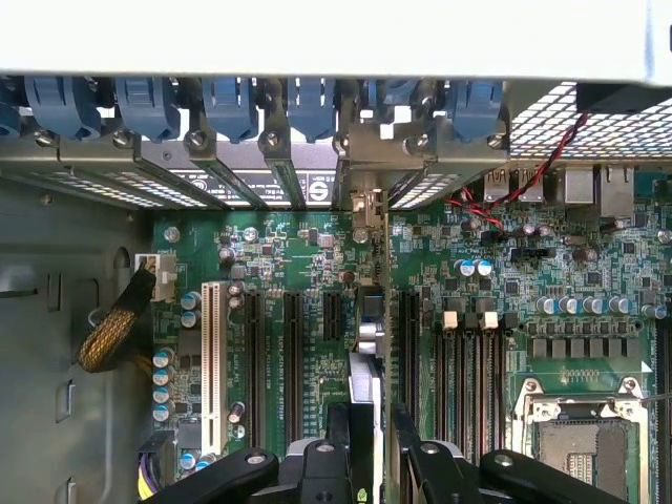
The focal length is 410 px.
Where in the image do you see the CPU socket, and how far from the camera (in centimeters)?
(583, 425), 22.2 centimeters

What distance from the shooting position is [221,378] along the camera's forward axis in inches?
8.24

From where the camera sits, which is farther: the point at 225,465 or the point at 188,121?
the point at 188,121

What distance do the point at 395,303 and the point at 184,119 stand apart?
5.82 inches

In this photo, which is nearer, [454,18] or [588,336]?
[454,18]

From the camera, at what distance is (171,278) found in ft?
0.681

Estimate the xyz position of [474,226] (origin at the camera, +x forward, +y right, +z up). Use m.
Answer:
(0.217, 0.073, 0.016)

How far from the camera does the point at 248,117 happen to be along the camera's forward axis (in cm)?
9.9

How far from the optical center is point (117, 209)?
0.197 m

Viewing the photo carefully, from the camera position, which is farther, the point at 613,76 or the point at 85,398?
the point at 85,398

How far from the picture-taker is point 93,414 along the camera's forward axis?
176 mm

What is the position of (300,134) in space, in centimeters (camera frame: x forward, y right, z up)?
(11.2, -0.9, 3.3)

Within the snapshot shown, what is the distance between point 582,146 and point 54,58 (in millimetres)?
183

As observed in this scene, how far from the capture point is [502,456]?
0.301 ft

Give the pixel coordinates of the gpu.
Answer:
[364, 362]

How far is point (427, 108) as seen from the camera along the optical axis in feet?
0.359

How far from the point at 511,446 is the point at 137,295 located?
0.666 ft

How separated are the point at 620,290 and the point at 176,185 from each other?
23.2cm

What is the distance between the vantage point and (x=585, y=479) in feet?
0.729
